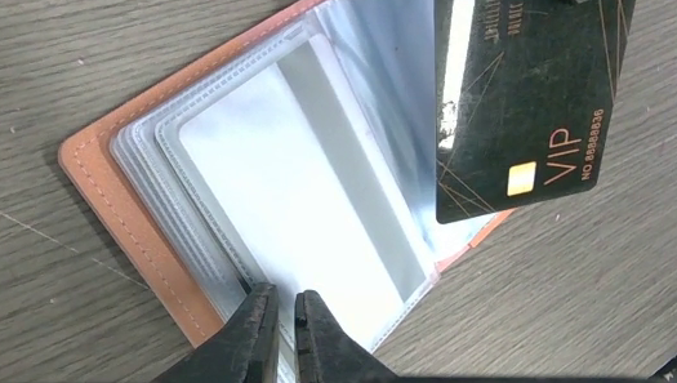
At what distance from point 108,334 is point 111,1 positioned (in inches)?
3.40

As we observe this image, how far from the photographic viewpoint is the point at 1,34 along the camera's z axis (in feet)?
0.415

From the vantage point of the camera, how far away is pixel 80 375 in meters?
0.139

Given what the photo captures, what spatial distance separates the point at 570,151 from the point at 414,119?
0.048 m

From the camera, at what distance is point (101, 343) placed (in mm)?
141

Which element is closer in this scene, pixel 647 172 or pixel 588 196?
pixel 588 196

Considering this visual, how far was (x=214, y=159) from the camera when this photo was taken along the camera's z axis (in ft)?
0.475

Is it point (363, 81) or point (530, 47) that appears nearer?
point (530, 47)

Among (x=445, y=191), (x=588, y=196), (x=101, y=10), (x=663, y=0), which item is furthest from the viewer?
(x=663, y=0)

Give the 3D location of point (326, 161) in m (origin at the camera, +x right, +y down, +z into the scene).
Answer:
(-0.004, -0.008, 0.165)

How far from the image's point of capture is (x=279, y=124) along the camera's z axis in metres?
0.155

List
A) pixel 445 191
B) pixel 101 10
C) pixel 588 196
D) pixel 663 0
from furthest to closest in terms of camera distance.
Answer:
1. pixel 663 0
2. pixel 588 196
3. pixel 445 191
4. pixel 101 10

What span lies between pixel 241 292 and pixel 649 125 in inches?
8.59

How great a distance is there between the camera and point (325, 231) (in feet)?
0.541

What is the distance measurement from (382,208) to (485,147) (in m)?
0.036

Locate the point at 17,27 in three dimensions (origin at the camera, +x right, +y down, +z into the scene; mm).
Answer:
(-76, -39, 128)

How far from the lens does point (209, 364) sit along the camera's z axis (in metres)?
0.088

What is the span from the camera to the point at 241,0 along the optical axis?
159mm

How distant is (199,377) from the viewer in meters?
0.082

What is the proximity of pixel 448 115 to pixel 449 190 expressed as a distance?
0.024 m

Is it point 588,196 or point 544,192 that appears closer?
point 544,192

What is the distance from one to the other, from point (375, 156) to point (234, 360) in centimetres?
9.8

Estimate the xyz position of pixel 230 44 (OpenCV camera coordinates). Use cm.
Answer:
(-3.1, -4.1, 15.7)
